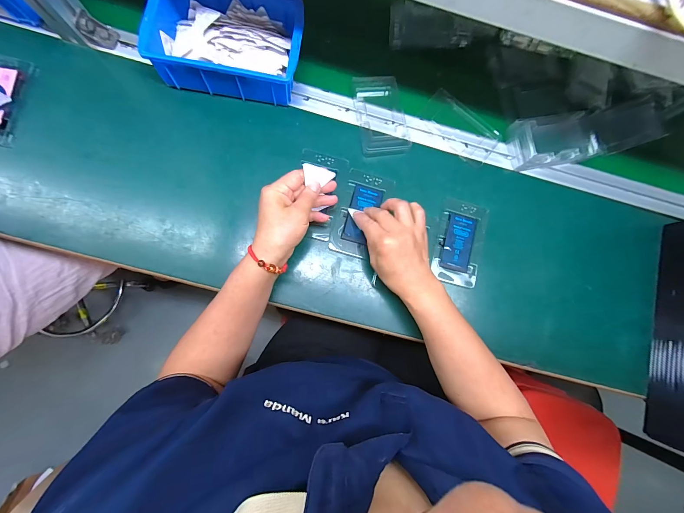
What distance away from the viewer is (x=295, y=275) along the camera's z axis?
1.409ft

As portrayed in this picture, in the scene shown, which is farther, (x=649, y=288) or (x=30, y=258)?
(x=30, y=258)

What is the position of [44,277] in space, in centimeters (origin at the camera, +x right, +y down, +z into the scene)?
(-57.4, 4.1, 57.6)

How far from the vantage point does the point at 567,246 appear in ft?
1.57

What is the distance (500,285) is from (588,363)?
7.00 inches

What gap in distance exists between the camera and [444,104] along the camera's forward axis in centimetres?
48.7

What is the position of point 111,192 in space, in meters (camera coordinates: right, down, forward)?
(-0.332, -0.093, 0.429)

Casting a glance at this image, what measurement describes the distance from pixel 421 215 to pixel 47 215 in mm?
510

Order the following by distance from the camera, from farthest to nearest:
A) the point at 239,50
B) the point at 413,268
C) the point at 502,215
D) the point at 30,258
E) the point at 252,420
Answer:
the point at 30,258, the point at 502,215, the point at 239,50, the point at 413,268, the point at 252,420

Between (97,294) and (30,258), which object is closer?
(30,258)

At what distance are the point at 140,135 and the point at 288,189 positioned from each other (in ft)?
0.92

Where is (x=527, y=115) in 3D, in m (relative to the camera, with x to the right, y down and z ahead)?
(0.306, -0.233, 0.492)

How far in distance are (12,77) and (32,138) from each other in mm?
86

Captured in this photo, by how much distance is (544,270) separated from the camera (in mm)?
472

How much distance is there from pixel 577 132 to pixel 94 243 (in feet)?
2.44

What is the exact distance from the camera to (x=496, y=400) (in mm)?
362

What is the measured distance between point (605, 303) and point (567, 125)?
0.939ft

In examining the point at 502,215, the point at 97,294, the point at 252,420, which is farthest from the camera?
the point at 97,294

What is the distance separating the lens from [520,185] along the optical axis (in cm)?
47.4

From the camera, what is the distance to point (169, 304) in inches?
45.05

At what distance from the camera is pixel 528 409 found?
372mm

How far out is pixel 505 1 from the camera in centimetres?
28.6

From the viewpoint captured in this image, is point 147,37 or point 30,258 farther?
point 30,258
